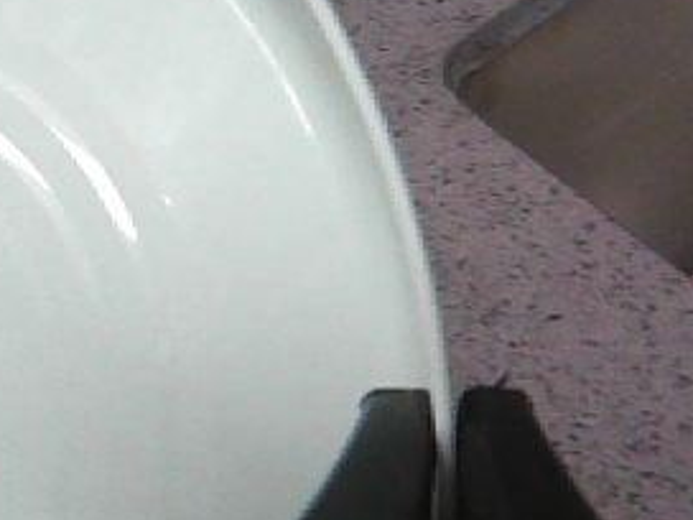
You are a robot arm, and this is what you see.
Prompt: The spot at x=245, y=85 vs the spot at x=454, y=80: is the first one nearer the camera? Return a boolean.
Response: true

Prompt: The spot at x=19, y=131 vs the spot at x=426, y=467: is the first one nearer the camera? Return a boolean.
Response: false

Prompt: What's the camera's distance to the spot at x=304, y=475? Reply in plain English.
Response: 14.9 cm, roughly.

